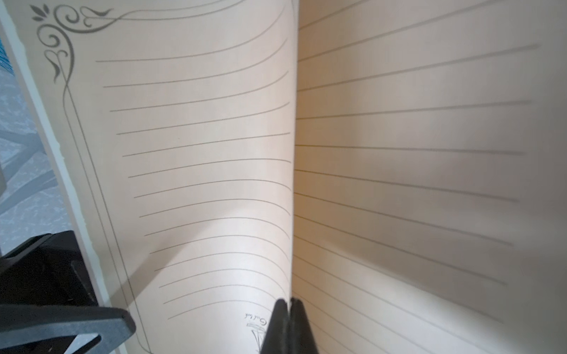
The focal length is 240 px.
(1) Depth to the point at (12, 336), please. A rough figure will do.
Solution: 12cm
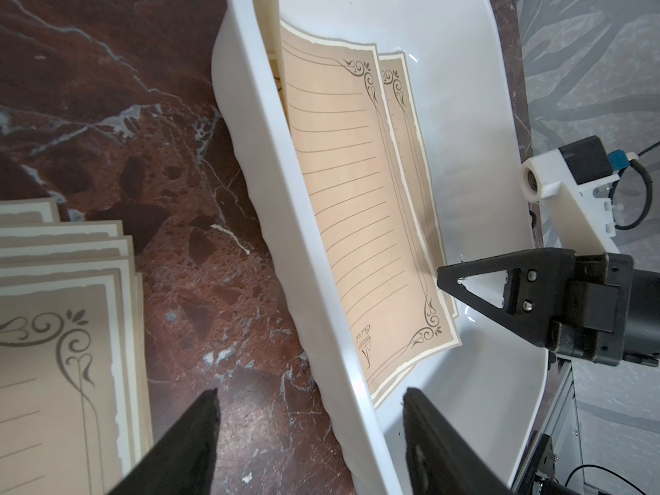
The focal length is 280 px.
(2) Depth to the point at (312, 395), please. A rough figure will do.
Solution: 19cm
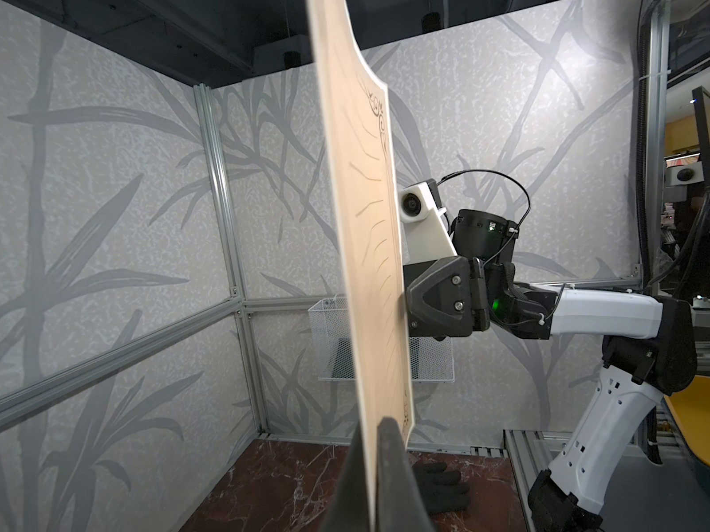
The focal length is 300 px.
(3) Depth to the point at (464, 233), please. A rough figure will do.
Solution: 34cm
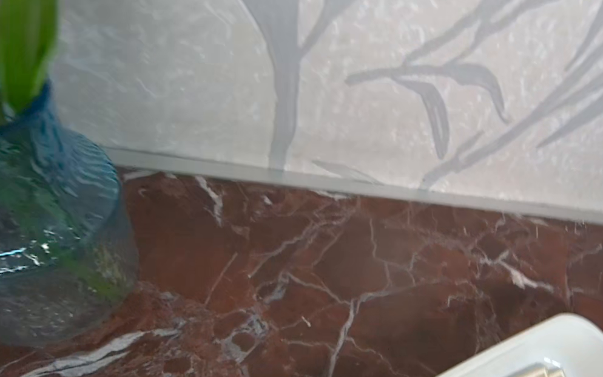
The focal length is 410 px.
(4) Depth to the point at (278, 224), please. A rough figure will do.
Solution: 47cm
